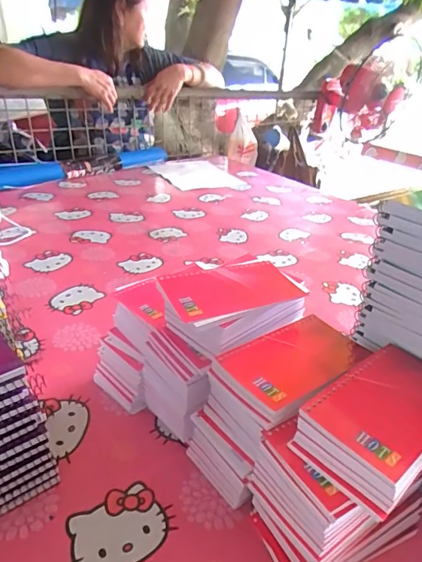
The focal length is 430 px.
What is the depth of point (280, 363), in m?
0.382
